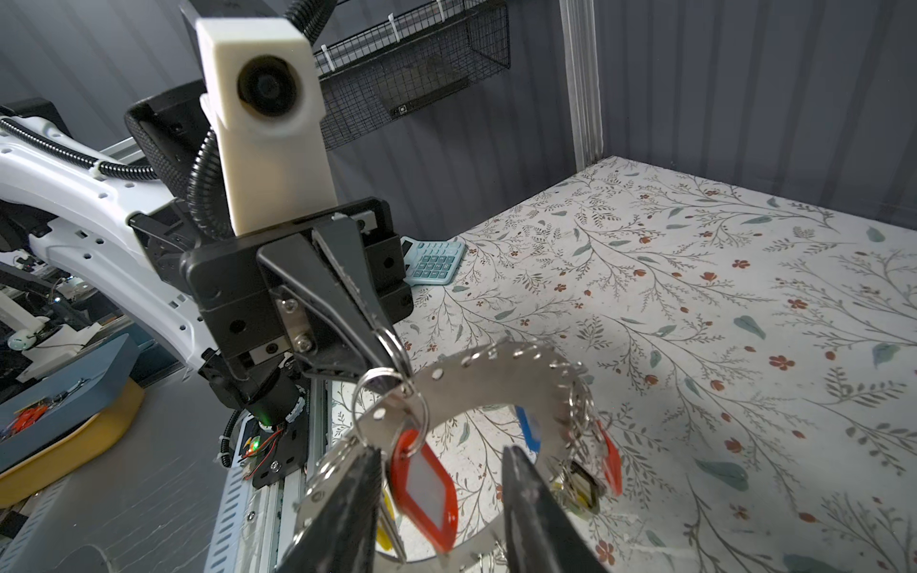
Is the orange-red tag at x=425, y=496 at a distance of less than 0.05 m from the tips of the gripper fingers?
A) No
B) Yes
B
